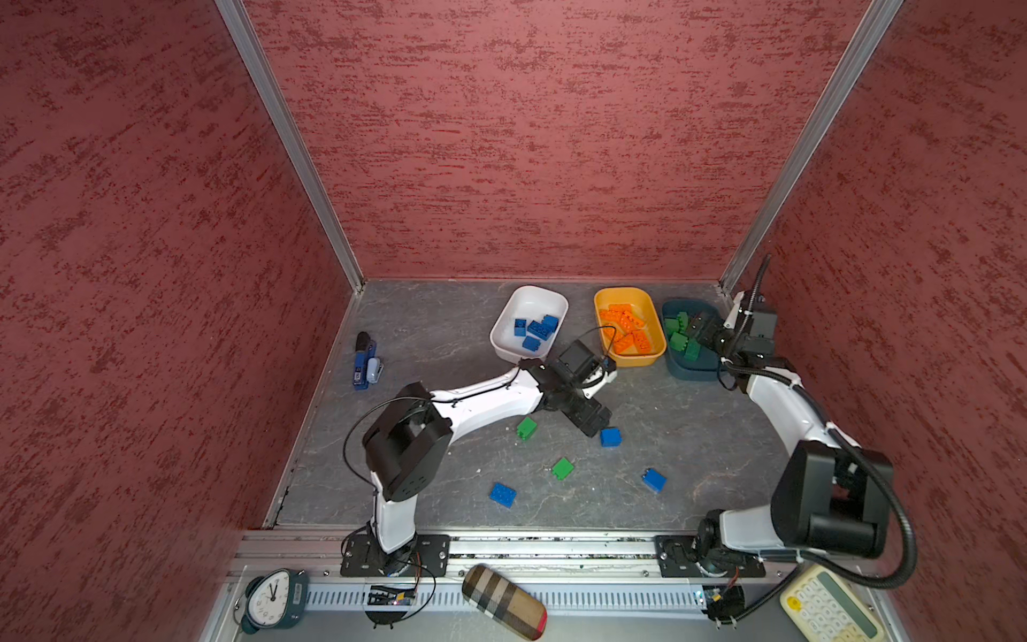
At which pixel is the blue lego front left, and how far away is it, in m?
(503, 494), 0.813 m
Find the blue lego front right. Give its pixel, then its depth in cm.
(654, 479), 85.6 cm
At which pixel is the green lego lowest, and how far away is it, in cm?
(564, 468), 85.9 cm
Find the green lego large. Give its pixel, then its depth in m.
(526, 427), 0.904 m
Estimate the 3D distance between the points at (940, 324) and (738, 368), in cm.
33.1
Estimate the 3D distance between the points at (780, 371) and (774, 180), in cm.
65.0
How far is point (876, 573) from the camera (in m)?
0.75
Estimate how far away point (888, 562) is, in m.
0.72
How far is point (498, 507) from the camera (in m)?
0.81
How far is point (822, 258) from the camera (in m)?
0.88
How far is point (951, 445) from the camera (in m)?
0.61
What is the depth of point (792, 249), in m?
0.99
